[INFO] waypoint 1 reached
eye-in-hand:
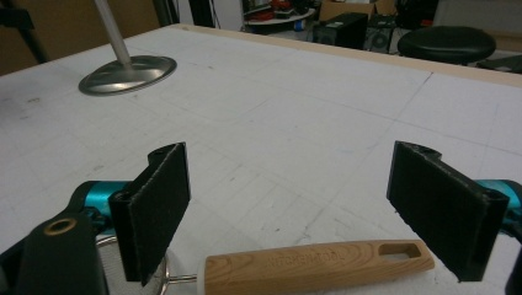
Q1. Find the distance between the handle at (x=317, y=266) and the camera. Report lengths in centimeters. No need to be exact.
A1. Approximately 13 centimeters.

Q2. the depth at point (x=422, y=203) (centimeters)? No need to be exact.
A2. About 8 centimeters.

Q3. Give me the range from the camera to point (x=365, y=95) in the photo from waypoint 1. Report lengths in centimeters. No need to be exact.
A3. 29 centimeters, roughly.

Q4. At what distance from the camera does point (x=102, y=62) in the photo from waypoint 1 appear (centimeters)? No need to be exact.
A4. I'd say 49 centimeters.

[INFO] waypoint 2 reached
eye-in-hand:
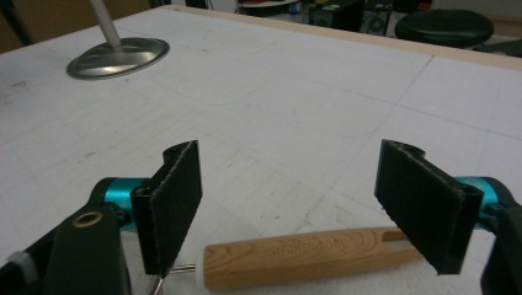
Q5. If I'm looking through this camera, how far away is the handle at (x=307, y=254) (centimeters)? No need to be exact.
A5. Its depth is about 13 centimeters.

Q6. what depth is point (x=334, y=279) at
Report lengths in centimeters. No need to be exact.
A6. Its depth is about 13 centimeters.

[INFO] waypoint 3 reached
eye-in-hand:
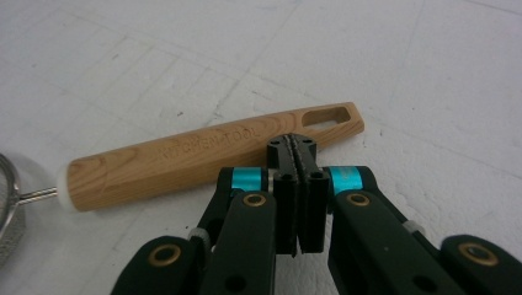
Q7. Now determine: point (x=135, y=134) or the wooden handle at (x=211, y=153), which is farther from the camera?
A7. It would be point (x=135, y=134).

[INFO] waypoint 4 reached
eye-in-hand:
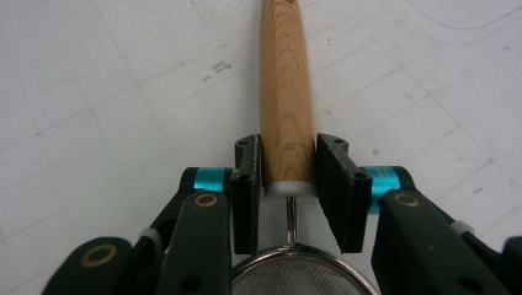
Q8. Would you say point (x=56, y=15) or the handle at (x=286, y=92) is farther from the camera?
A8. Point (x=56, y=15) is the more distant one.

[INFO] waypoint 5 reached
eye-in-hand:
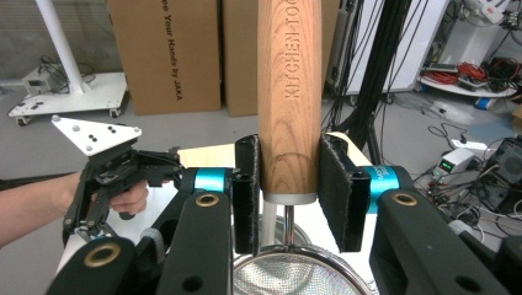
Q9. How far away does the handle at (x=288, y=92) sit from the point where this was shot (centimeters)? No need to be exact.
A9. It's about 10 centimeters away.

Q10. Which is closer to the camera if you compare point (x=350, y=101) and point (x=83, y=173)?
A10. Point (x=83, y=173) is closest.

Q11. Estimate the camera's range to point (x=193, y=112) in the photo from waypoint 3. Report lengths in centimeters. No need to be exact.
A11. Looks like 13 centimeters.

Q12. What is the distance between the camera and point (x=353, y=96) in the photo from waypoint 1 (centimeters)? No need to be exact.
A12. Close to 30 centimeters.

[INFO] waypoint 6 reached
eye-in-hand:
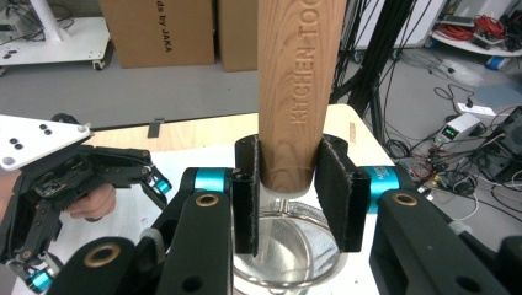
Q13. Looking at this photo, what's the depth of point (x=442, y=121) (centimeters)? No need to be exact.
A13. About 166 centimeters from the camera.

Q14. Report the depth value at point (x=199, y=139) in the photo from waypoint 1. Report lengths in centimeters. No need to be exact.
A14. 26 centimeters from the camera.

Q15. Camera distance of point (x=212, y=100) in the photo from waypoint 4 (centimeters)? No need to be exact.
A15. Point (x=212, y=100) in the photo from waypoint 4 sits about 13 centimeters away.

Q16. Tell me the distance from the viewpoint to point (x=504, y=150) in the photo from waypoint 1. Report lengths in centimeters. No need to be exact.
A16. It's roughly 20 centimeters from the lens.

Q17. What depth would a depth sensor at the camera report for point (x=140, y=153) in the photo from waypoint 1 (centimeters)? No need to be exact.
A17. Roughly 25 centimeters.

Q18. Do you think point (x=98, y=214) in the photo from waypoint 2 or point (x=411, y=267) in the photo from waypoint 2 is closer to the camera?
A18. Point (x=98, y=214) in the photo from waypoint 2 sits closer.

